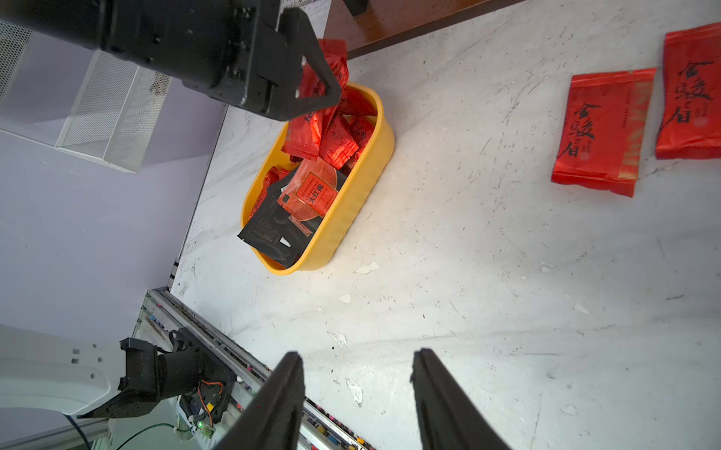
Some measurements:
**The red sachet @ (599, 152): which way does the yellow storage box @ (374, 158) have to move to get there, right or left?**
right

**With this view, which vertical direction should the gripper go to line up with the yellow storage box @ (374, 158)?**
up

